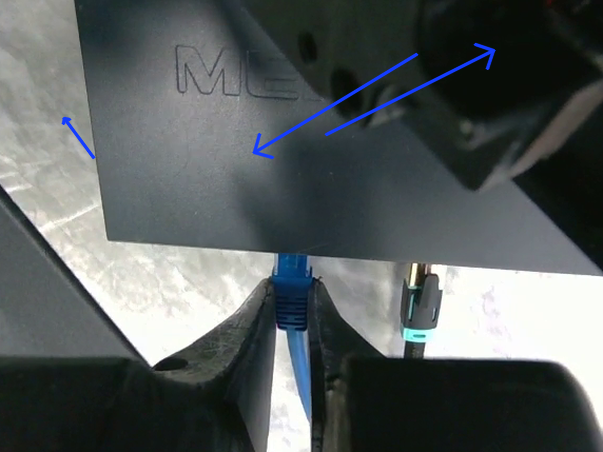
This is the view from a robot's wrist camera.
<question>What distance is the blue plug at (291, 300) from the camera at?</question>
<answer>13.8 cm</answer>
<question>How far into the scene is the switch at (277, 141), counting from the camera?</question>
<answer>11.3 cm</answer>
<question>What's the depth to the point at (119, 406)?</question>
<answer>4.1 cm</answer>
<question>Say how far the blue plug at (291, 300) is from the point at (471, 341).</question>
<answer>8.1 cm</answer>
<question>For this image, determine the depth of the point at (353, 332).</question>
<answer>9.2 cm</answer>
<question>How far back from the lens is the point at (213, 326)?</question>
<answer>9.5 cm</answer>
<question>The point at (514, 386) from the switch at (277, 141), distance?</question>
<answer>9.1 cm</answer>
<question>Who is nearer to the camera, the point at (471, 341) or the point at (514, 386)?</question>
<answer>the point at (514, 386)</answer>
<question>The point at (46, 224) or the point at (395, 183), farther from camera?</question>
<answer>the point at (46, 224)</answer>
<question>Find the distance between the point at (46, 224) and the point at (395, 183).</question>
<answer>12.9 cm</answer>
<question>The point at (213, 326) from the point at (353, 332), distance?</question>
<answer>3.2 cm</answer>
